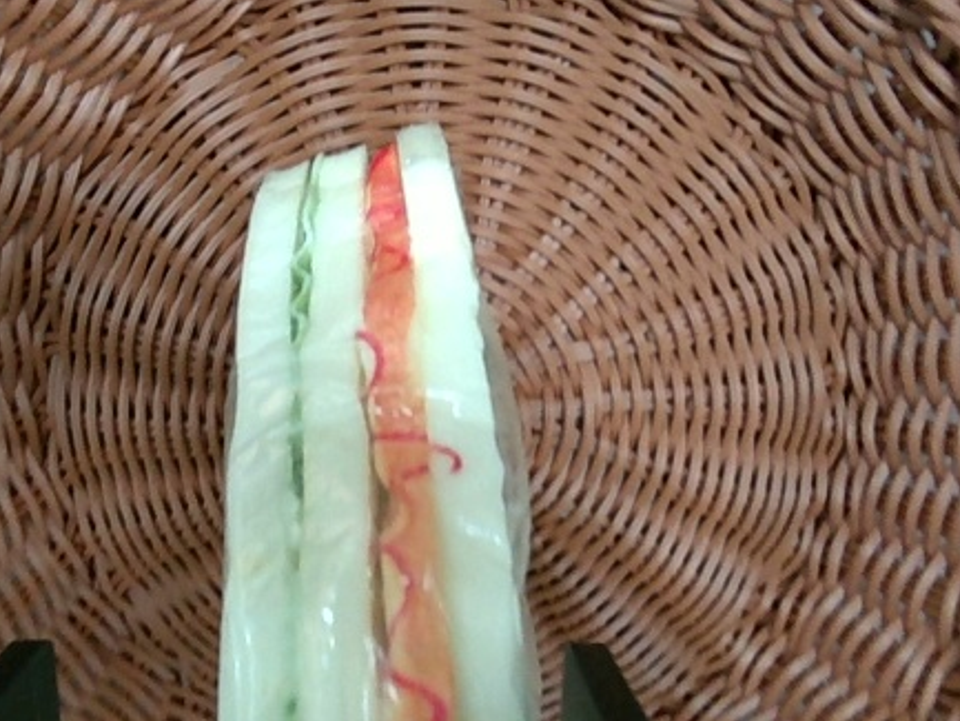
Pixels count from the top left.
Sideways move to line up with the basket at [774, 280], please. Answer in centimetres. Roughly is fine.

12 centimetres to the right

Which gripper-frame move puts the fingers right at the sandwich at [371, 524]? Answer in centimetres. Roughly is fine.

1 centimetre to the right; 3 centimetres up; 1 centimetre back

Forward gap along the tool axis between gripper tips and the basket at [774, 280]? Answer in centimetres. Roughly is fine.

approximately 7 centimetres

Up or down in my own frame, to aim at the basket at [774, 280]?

up

